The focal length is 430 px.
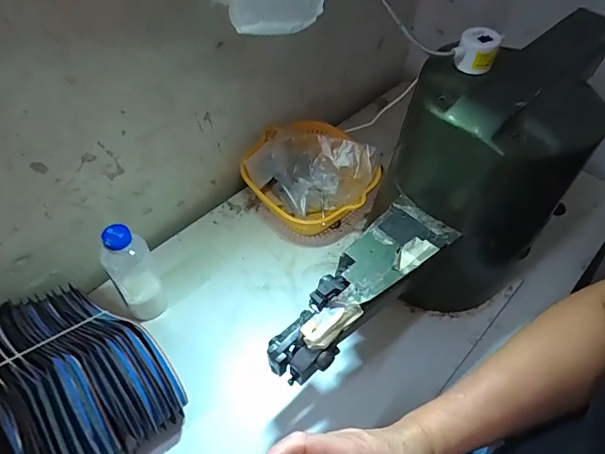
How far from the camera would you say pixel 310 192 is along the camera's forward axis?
723 mm

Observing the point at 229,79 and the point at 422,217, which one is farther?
the point at 229,79

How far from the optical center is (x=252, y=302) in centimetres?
64.2

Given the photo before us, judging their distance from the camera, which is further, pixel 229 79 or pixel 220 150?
pixel 220 150

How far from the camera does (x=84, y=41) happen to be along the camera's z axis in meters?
0.45

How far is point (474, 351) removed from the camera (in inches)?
23.73

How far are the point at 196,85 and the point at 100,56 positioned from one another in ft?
0.44

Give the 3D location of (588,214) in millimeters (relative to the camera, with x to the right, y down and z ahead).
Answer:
(508, -22, 760)

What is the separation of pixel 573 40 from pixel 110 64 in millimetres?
552

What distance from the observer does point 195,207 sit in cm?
74.0

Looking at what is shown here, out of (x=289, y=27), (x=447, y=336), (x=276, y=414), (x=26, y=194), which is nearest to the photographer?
(x=289, y=27)

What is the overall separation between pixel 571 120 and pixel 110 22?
49.0 cm

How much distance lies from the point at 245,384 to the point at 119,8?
47.7 centimetres

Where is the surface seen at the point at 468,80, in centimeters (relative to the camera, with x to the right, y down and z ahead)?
(17.8, -15.8, 46.0)

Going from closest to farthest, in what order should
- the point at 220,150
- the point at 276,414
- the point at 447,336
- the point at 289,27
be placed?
the point at 289,27
the point at 276,414
the point at 447,336
the point at 220,150

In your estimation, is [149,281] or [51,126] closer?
[51,126]

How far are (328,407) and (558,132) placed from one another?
421 millimetres

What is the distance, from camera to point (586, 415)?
14.31 inches

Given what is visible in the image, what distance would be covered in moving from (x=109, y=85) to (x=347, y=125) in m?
0.51

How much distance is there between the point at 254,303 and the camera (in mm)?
642

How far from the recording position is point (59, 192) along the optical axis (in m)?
0.53

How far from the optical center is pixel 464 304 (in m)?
0.66

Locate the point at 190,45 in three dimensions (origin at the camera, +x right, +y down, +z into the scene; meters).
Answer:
(-0.136, -0.221, 0.521)
